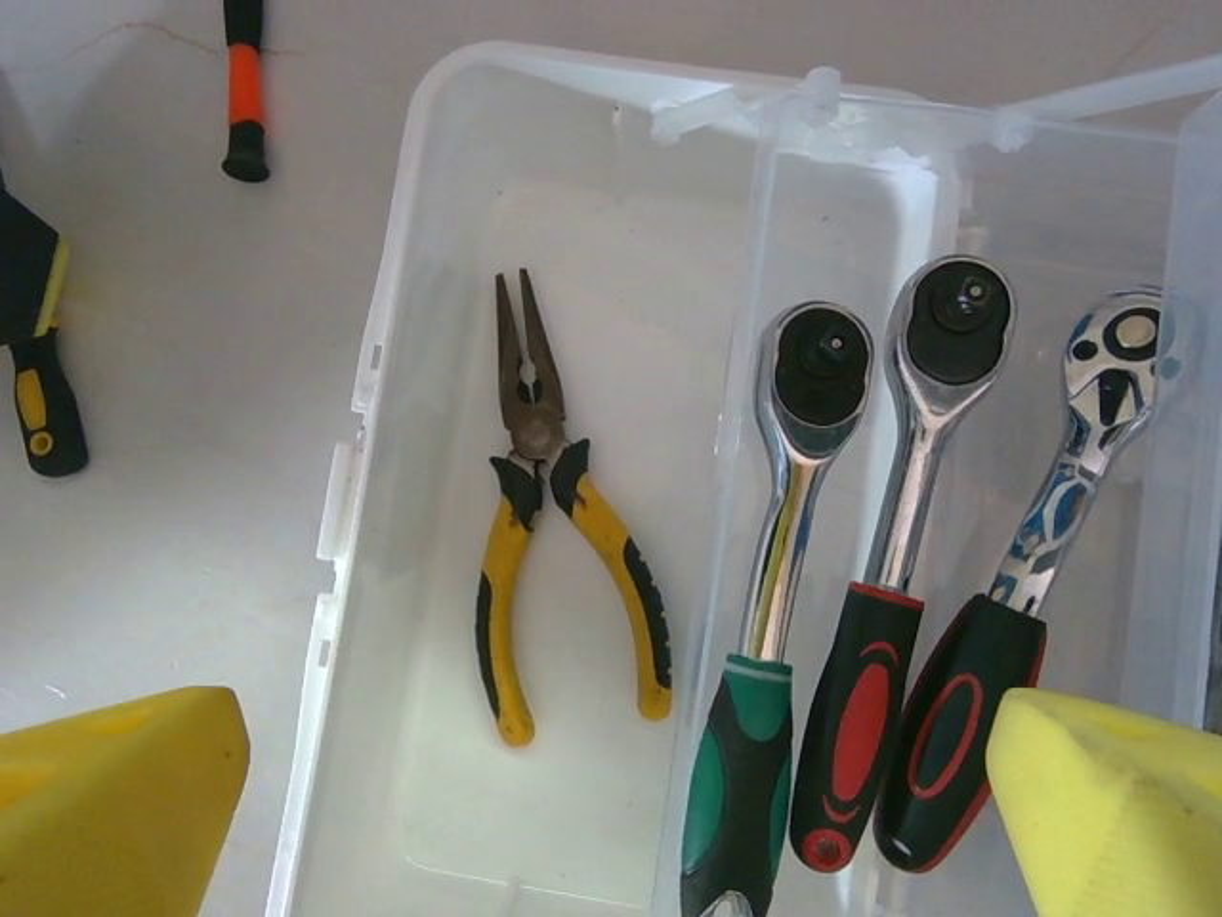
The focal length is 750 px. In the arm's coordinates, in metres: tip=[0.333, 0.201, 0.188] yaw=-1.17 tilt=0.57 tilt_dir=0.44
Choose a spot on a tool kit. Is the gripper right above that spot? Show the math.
Tool kit: at (951, 497)
Where the gripper would land: (626, 606)
Error right in the image ≈ 0.112 m
Error up in the image ≈ 0.037 m
Image right, in the arm's axes = (cos(yaw), sin(yaw)) = (cos(-1.17), sin(-1.17)) = (0.390, -0.921)
Image up, in the arm's axes = (-sin(yaw), cos(yaw)) = (0.921, 0.390)
Move = error right * image right + error up * image up = 0.112 * (0.390, -0.921) + 0.037 * (0.921, 0.390) = (0.078, -0.089) m
New position = tip + move = (0.333, 0.201) + (0.078, -0.089) = (0.411, 0.112) m
Length of the move = sqrt(0.078^2 + (-0.089)^2) = 0.118 m
Lined up (within 0.02 m)? 0.118 >= 0.02, so no
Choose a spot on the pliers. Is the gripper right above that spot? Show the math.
Pliers: at (531, 405)
Where the gripper would land: (626, 606)
Error right in the image ≈ -0.034 m
Error up in the image ≈ 0.069 m
Image right, in the arm's axes = (cos(yaw), sin(yaw)) = (cos(-1.17), sin(-1.17)) = (0.390, -0.921)
Image up, in the arm's axes = (-sin(yaw), cos(yaw)) = (0.921, 0.390)
Move = error right * image right + error up * image up = -0.034 * (0.390, -0.921) + 0.069 * (0.921, 0.390) = (0.050, 0.058) m
New position = tip + move = (0.333, 0.201) + (0.050, 0.058) = (0.383, 0.259) m
Length of the move = sqrt(0.050^2 + 0.058^2) = 0.077 m
Lined up (within 0.02 m)? 0.077 >= 0.02, so no
